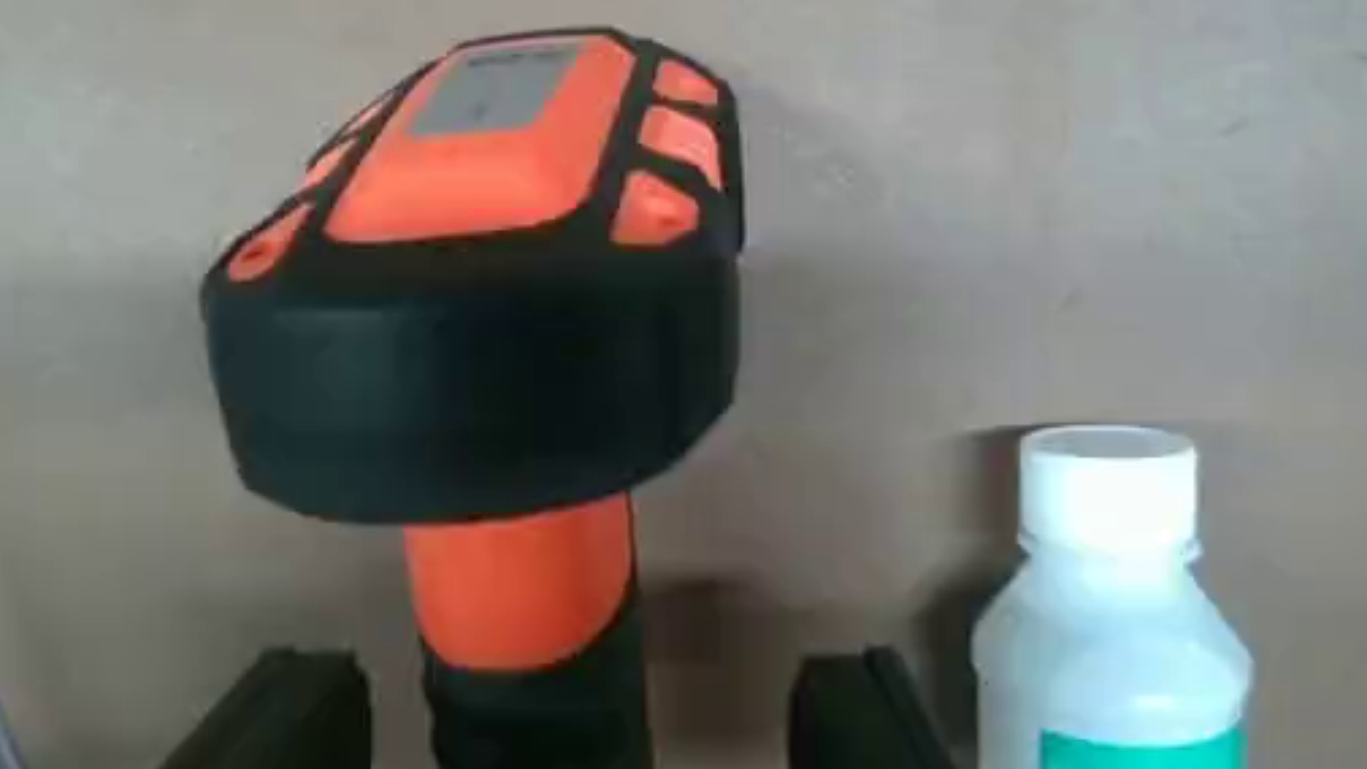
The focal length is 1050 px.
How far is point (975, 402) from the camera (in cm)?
20.5
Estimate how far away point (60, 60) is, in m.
0.210
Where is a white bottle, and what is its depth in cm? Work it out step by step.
Pixel: (1113, 675)
Opposite edges: (975, 654), (1250, 671)
Size in the image = √((1250 - 975)² + (671 - 654)²) = 276 px
Real size ≈ 4.4 cm
Distance from the camera = focal length · real size / size in the image = 1050 · 4.4 / 276 = 16.7 cm
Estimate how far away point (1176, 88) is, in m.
0.194
